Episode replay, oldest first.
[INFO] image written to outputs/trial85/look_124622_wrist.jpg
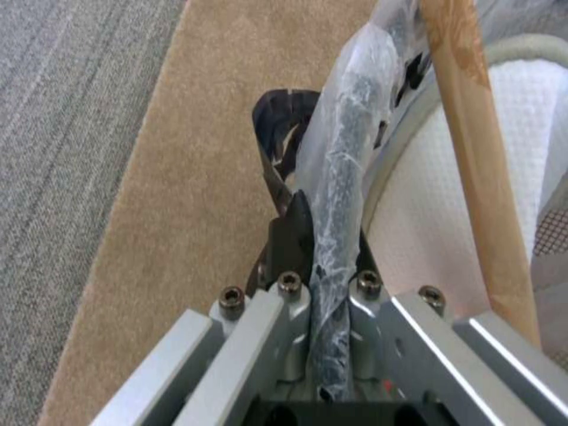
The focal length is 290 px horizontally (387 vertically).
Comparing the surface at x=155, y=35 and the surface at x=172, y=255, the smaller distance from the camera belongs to the surface at x=172, y=255.
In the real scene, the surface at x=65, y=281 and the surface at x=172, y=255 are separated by 14cm, point to point.
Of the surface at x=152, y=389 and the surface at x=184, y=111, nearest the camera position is the surface at x=152, y=389.
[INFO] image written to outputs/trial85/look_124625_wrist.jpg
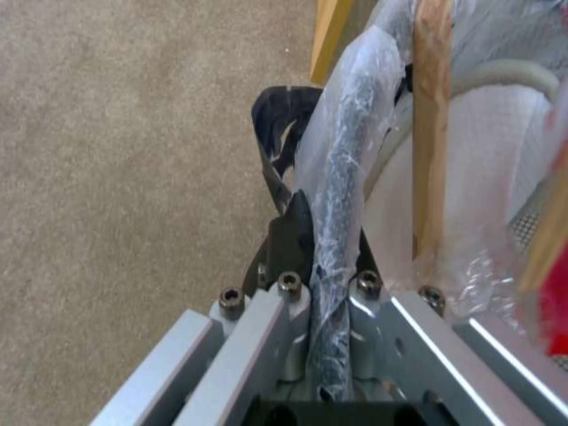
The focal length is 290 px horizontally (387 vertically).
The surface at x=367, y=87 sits 10cm from the camera.
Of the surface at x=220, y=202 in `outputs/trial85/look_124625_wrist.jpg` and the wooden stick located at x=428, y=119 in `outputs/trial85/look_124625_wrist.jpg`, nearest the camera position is the wooden stick located at x=428, y=119 in `outputs/trial85/look_124625_wrist.jpg`.
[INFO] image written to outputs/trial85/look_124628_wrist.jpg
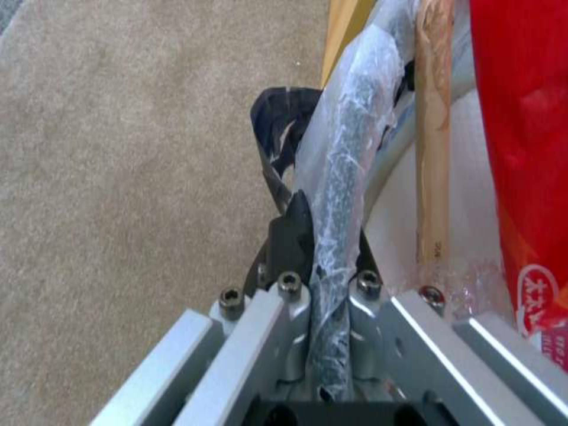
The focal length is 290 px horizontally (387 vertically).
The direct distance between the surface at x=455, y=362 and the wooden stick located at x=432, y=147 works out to 7cm.
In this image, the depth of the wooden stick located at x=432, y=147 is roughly 12cm.
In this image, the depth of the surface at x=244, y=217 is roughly 49cm.
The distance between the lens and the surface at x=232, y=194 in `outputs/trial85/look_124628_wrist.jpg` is 50cm.
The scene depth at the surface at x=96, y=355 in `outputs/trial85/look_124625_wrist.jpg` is 37cm.
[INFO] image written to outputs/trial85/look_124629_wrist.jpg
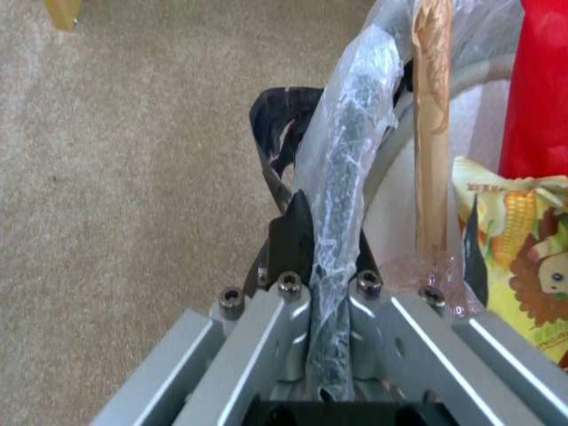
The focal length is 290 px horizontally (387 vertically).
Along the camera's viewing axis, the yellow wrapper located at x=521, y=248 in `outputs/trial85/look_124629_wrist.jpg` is 13cm out.
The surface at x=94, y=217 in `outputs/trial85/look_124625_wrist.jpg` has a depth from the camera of 43cm.
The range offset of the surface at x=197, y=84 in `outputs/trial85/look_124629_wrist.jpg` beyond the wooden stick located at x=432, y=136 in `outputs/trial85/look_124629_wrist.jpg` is 40cm.
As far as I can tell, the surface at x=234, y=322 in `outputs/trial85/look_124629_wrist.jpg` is 9cm from the camera.
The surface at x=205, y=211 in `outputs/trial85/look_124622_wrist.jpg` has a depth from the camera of 45cm.
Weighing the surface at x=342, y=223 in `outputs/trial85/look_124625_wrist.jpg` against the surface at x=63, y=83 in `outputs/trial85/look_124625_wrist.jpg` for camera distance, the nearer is the surface at x=342, y=223 in `outputs/trial85/look_124625_wrist.jpg`.
